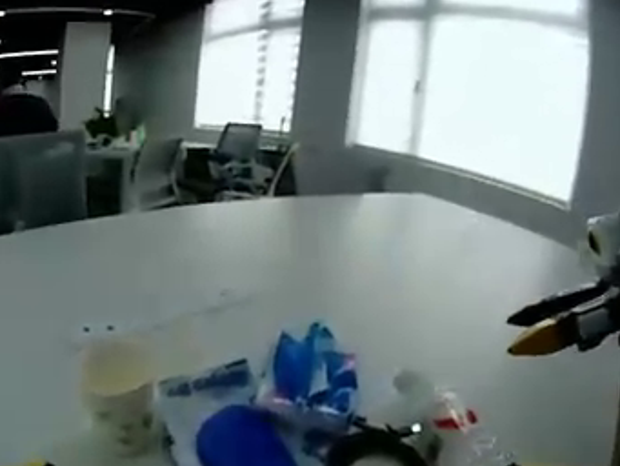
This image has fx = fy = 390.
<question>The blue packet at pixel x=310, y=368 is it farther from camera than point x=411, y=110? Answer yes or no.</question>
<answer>No</answer>
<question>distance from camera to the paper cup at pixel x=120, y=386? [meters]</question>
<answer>0.272</answer>
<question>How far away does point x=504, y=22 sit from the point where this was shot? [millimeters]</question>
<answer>1956</answer>
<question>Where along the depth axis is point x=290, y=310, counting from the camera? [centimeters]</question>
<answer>54.8</answer>
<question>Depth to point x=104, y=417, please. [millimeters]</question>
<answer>270</answer>
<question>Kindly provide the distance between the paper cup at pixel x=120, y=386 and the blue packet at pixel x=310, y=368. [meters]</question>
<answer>0.193</answer>
